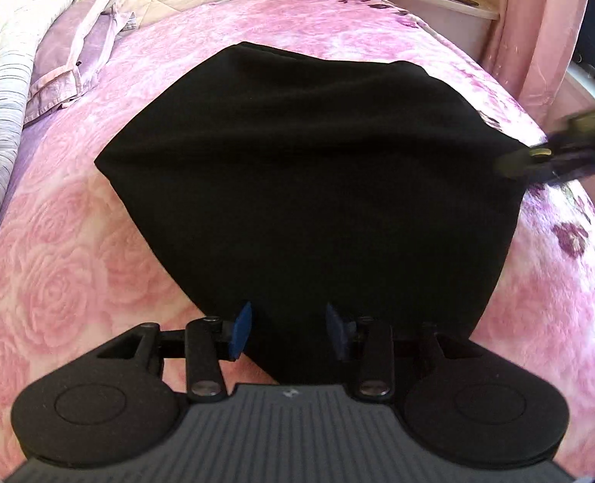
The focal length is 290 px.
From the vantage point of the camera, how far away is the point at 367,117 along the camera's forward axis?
0.667 ft

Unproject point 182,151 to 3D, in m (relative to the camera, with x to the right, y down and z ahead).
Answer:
(-0.093, -0.073, 0.211)

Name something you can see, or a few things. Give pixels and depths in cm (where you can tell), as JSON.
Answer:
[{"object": "striped grey quilt", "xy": [5, 107]}, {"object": "black garment", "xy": [315, 176], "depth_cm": 19.2}, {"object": "lilac pillow", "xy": [70, 58]}, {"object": "pink rose-patterned bedspread", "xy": [66, 261], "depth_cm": 20.1}]

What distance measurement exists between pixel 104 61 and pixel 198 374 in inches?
28.58

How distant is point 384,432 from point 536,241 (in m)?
0.233

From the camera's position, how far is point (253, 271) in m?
0.171

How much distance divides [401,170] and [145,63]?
0.506 m

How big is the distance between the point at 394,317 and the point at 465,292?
52 millimetres

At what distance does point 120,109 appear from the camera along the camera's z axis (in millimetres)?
324

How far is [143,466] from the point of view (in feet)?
0.112

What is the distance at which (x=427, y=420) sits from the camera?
4.8 centimetres

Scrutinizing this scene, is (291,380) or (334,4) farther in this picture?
(334,4)

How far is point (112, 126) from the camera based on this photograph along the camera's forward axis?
30.2 cm

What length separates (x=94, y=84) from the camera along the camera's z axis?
0.412m

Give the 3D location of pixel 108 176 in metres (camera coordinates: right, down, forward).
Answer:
(-0.175, -0.061, 0.221)

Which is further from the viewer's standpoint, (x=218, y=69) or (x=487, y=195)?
(x=218, y=69)

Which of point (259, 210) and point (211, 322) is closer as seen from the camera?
point (211, 322)

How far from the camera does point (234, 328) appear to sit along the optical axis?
0.101 m
